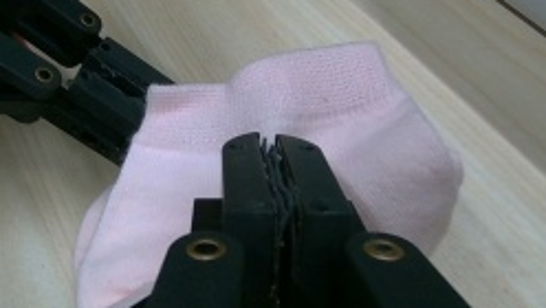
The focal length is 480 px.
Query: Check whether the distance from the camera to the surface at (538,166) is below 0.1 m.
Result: nope
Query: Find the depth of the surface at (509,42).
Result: 0.186 m
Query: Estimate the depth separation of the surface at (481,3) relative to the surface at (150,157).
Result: 0.085 m
